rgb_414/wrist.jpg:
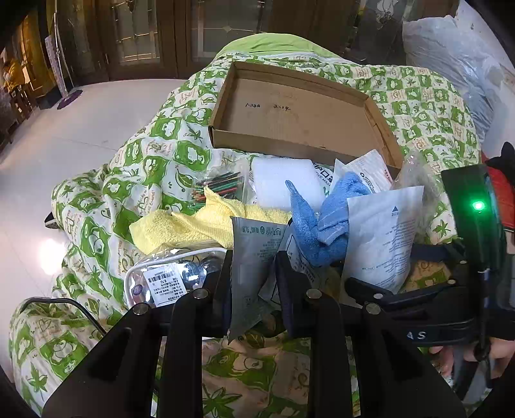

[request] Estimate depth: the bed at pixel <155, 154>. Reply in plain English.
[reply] Looks like 8.1 inches.
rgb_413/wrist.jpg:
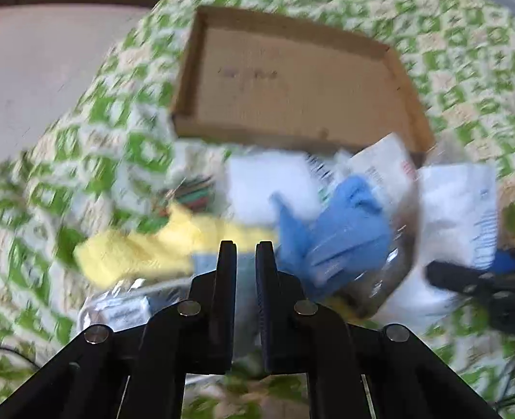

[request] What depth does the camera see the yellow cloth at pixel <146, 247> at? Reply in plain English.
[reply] 8.0 inches or so.
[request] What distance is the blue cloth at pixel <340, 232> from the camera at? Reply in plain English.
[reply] 7.6 inches, roughly.
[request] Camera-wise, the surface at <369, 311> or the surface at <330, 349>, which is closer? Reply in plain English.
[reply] I'd say the surface at <330, 349>.
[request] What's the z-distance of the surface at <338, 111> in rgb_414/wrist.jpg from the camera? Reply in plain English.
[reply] It's roughly 12.7 inches from the lens.
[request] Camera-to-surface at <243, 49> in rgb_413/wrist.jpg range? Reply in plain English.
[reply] About 13.6 inches from the camera.
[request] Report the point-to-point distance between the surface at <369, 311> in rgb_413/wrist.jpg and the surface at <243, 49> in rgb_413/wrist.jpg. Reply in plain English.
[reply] Just about 13.0 inches.
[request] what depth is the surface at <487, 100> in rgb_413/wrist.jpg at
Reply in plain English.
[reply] About 12.1 inches.
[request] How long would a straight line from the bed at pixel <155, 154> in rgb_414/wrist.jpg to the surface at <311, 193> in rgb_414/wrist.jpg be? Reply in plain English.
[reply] Looks like 7.3 inches.
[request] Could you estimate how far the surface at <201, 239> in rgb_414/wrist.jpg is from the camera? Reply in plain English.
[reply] Around 6.0 inches.
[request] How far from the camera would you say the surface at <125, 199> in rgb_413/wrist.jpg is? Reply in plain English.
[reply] 9.2 inches from the camera.
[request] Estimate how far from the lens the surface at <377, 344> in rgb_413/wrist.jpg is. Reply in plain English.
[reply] Around 2.9 inches.
